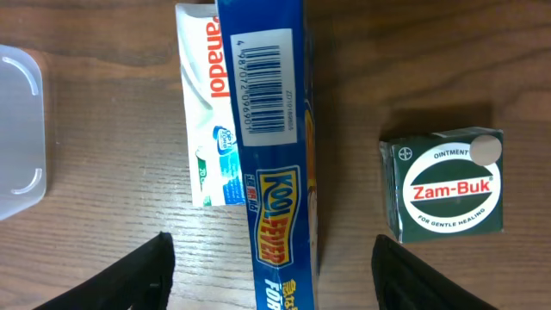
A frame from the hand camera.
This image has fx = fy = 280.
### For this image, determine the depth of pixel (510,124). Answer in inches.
7.0 in

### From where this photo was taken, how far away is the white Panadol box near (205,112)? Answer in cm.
16.2 cm

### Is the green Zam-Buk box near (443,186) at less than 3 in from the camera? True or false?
False

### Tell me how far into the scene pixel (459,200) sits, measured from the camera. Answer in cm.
16.3 cm

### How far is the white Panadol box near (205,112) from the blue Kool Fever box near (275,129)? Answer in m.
0.086 m

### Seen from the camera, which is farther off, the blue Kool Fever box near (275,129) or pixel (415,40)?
Pixel (415,40)

